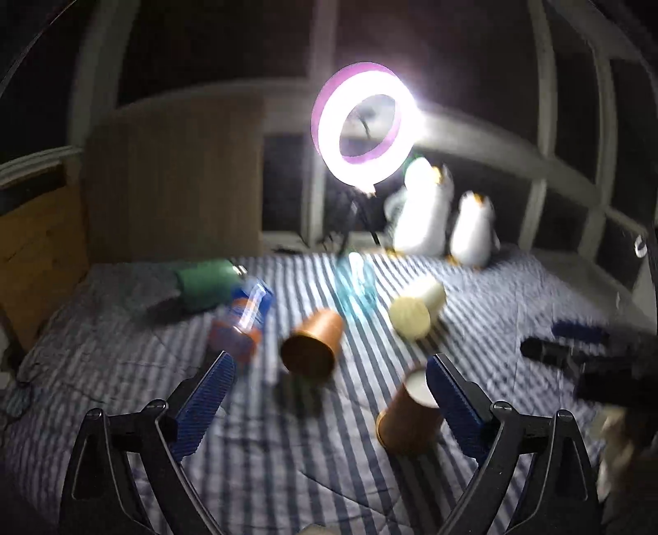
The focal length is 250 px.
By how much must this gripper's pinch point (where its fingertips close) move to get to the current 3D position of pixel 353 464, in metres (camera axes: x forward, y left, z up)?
(0.076, -0.023, -0.151)

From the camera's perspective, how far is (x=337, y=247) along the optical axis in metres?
0.703

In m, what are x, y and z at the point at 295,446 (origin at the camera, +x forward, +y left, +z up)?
(0.220, 0.036, -0.173)

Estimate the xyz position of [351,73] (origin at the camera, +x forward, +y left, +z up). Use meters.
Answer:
(0.354, -0.038, 0.382)

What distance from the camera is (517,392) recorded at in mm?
273

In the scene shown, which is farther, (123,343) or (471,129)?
(471,129)

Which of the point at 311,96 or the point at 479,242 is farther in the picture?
the point at 479,242

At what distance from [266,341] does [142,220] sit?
482 millimetres

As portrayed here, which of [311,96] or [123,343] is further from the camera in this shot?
[311,96]

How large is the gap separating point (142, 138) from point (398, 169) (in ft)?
2.344

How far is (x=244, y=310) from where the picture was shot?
32.4cm

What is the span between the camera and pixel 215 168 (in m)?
0.509

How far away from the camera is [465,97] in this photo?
57.5cm

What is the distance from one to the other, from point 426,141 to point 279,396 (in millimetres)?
709

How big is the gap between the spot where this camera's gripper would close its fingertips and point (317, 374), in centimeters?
19.2

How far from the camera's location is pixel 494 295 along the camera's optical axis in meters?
0.506

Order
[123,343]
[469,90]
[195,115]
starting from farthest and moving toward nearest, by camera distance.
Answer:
[469,90]
[195,115]
[123,343]

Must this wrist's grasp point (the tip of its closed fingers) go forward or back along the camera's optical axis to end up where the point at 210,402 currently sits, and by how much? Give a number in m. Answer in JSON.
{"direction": "back", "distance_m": 0.047}

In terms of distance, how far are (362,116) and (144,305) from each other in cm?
62.5

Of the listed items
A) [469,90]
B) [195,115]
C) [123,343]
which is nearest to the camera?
[123,343]

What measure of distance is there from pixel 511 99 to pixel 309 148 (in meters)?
0.805

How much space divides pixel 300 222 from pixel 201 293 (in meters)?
0.401

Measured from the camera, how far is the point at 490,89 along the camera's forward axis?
558 millimetres

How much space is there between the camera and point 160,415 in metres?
0.059

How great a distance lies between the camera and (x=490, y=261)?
2.170 ft

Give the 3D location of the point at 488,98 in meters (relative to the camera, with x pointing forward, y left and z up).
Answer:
(0.577, -0.547, 0.626)

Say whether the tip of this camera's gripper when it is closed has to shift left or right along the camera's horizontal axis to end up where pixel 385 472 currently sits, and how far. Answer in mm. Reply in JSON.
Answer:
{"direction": "right", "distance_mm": 56}
